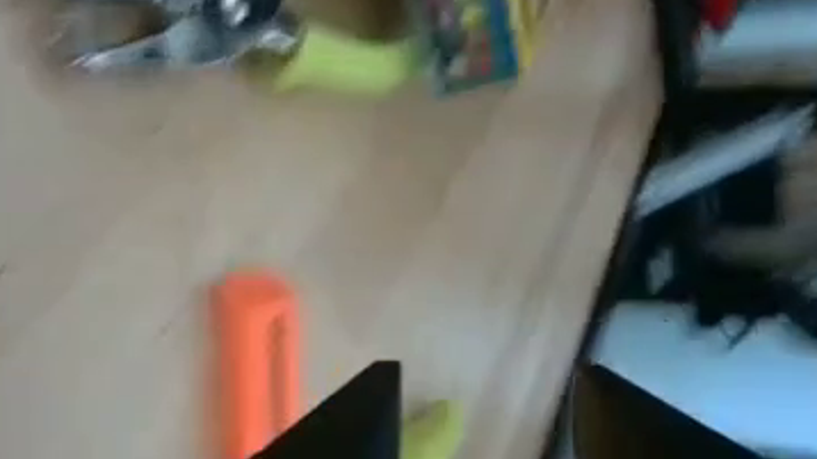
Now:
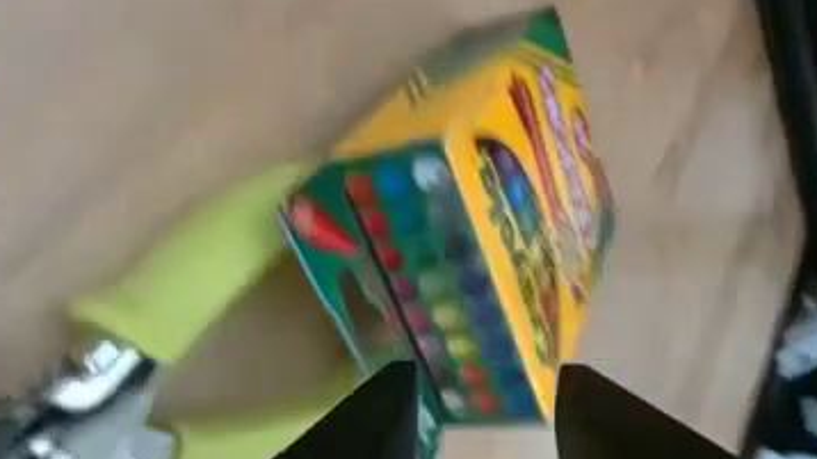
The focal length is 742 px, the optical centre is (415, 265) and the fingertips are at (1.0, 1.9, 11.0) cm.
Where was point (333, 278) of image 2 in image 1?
out of view
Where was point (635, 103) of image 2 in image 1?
out of view
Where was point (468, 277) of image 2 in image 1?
out of view
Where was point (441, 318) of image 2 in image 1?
out of view
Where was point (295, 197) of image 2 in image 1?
out of view
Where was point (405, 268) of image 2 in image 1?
out of view
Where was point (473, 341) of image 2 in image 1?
[482, 6]
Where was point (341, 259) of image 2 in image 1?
out of view
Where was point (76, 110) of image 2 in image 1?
out of view
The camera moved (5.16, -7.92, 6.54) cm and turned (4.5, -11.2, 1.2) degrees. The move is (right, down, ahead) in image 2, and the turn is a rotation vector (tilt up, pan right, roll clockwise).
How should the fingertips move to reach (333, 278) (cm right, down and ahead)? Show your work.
Same point in image 1: out of view, so can't triangulate
Estimated depth ≈ 15.5 cm
Right of the camera = (x − centre x) × depth ÷ focal length = (333 − 415) × 15.5 ÷ 742 = -1.7 cm
Down from the camera = (y − centre y) × depth ÷ focal length = (278 − 265) × 15.5 ÷ 742 = 0.3 cm
From the fingertips = (right, down, depth) − fingertips = (-1.7, 0.3, 15.5) − (1.0, 1.9, 11.0) = (-2.7, -1.6, 4.5) cm
Would closing now pinch that exact spot? no
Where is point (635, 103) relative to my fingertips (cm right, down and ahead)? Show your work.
Same point in image 1: out of view, so can't triangulate
Estimated depth ≈ 31.7 cm
Right of the camera = (x − centre x) × depth ÷ focal length = (635 − 415) × 31.7 ÷ 742 = 9.4 cm
Down from the camera = (y − centre y) × depth ÷ focal length = (103 − 265) × 31.7 ÷ 742 = -6.9 cm
From the fingertips = (right, down, depth) − fingertips = (9.4, -6.9, 31.7) − (1.0, 1.9, 11.0) = (8.4, -8.8, 20.7) cm
Would closing now pinch that exact spot? no
